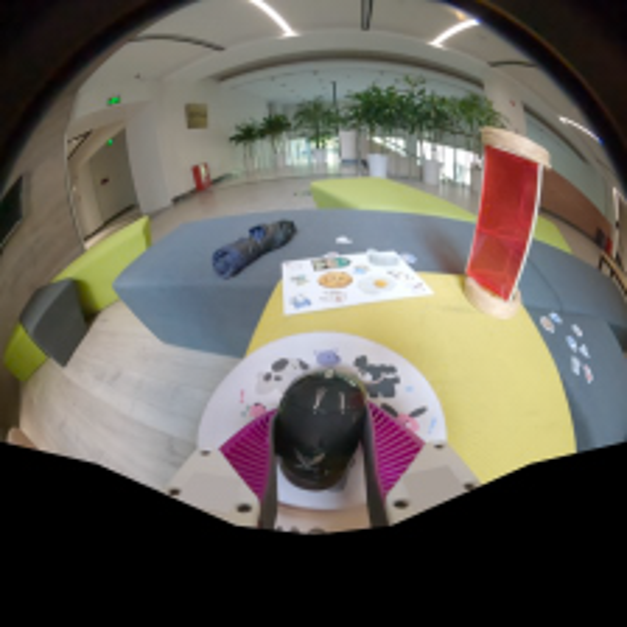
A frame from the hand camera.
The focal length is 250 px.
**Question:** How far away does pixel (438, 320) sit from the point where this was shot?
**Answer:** 28.4 cm

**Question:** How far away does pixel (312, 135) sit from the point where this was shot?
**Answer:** 468.8 cm

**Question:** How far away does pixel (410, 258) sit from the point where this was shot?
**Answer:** 49.3 cm

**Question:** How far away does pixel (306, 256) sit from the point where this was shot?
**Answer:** 53.4 cm

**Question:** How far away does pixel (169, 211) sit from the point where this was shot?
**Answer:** 352.4 cm

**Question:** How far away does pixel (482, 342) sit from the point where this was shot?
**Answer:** 24.6 cm

